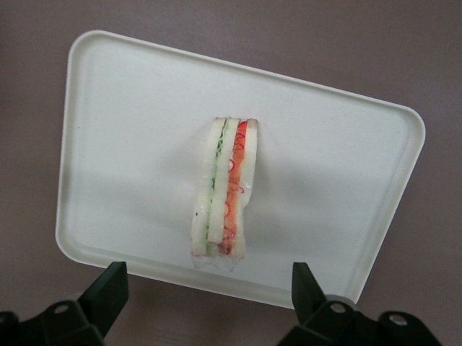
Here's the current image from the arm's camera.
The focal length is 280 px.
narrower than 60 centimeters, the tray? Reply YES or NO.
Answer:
YES
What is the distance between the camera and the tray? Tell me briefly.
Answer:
Roughly 30.3 centimeters.
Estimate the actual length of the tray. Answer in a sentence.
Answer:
I'd say 38.6 centimeters.
